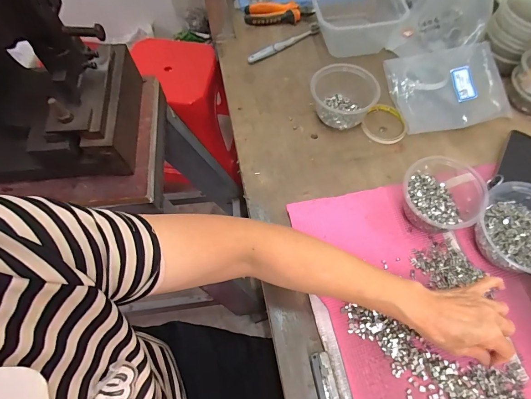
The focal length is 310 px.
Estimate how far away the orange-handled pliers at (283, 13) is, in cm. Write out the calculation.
Opposite edges: (244, 14), (314, 12)
Actual size across the view ≈ 15.0 cm
Apparent size = sqrt((314 - 244)^2 + (14 - 12)^2) = 70 px
Distance from the camera = focal length * actual size / apparent size = 310 * 15.0 / 70 = 66.4 cm
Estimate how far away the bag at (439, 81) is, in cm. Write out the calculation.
Opposite edges: (392, 100), (501, 79)
Actual size across the view ≈ 21.0 cm
Apparent size = sqrt((501 - 392)^2 + (100 - 79)^2) = 111 px
Distance from the camera = focal length * actual size / apparent size = 310 * 21.0 / 111 = 58.6 cm
